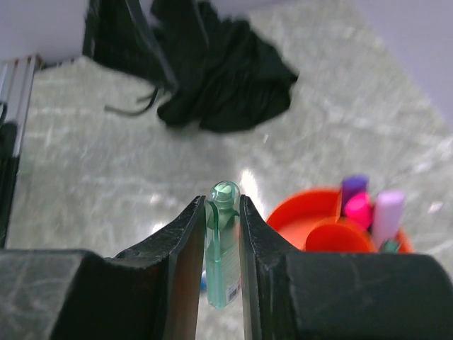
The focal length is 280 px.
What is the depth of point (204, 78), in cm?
45.0
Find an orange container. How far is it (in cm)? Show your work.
Position in the image: (342, 235)
Endpoints: (309, 234), (369, 235)
Size in the image = sqrt((369 - 309)**2 + (235 - 234)**2) = 60 px
True size ~ 5.3 cm
Depth = focal length * true size / size in the image = 280 * 5.3 / 60 = 24.7 cm
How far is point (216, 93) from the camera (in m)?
0.470
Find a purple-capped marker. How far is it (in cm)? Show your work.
Position in the image: (389, 203)
Endpoints: (374, 218), (400, 220)
Size in the image = sqrt((400 - 374)**2 + (220 - 218)**2) = 26 px
True size ~ 2.3 cm
Depth = focal length * true size / size in the image = 280 * 2.3 / 26 = 24.8 cm
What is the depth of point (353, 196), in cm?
27.3
